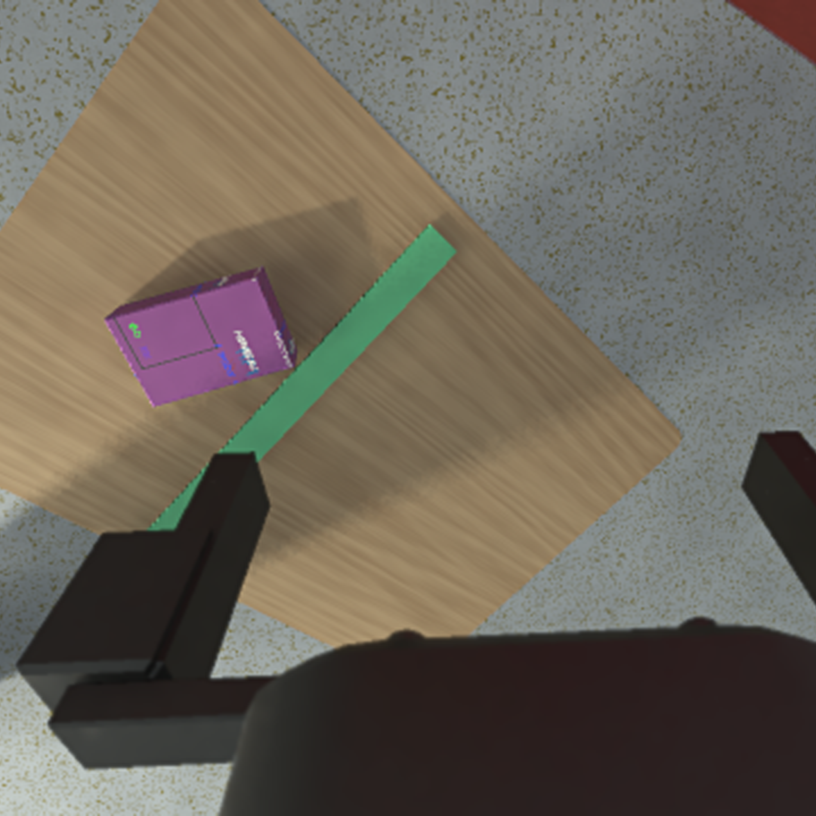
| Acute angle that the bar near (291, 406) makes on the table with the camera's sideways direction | 47° |
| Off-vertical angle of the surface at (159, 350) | 90° |
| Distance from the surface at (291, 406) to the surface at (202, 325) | 6 centimeters |
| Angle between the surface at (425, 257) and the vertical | 89° |
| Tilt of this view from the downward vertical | 27° |
